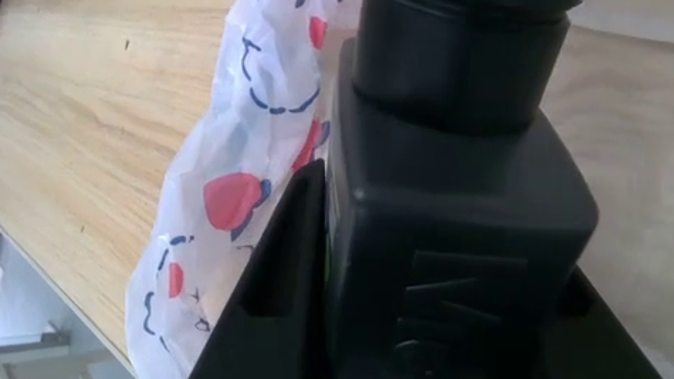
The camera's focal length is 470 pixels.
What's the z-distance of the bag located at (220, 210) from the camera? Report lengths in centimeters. 18.6
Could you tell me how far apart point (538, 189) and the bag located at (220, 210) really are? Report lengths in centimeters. 14.4
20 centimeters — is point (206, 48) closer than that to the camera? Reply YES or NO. NO
